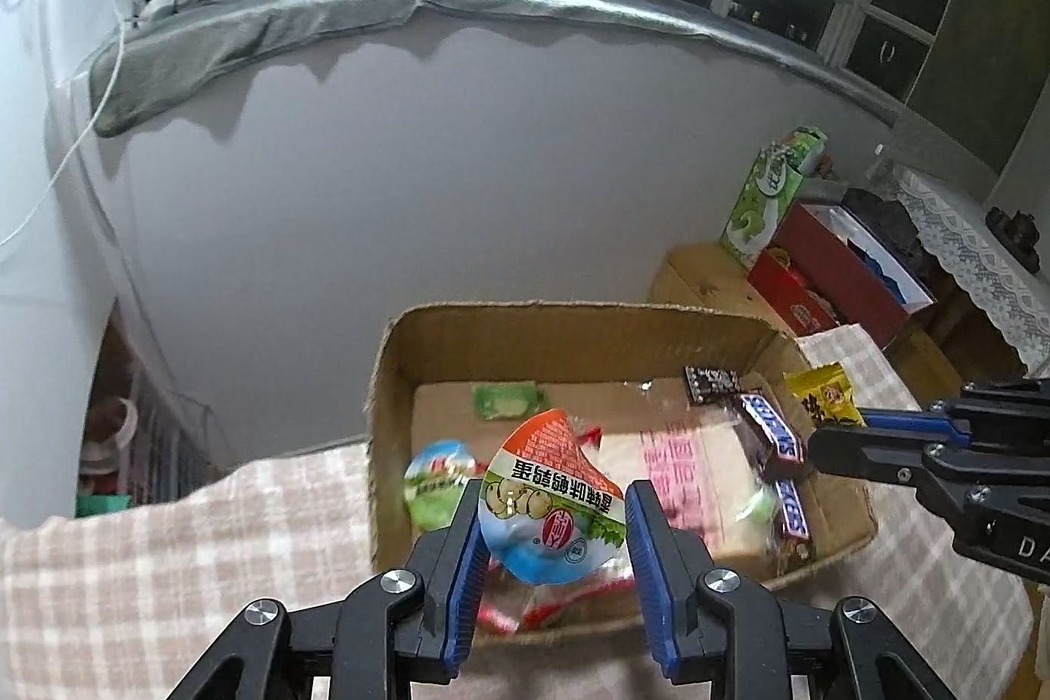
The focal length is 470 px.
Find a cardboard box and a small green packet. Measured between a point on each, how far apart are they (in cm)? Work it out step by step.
Cardboard box: at (588, 353), depth: about 29.1 cm
Small green packet: at (499, 400), depth: about 28.1 cm
Gap across the image: about 6.2 cm
Depth gap = 29.1 - 28.1 = 1.0 cm
Distance = sqrt(gap across the image^2 + depth gap^2) = sqrt(6.2^2 + 1.0^2) = 6.3 cm
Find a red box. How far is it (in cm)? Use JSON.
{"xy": [768, 278], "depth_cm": 82.5}
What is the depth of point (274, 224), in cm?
50.3
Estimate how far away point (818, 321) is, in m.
0.75
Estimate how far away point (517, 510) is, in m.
0.10
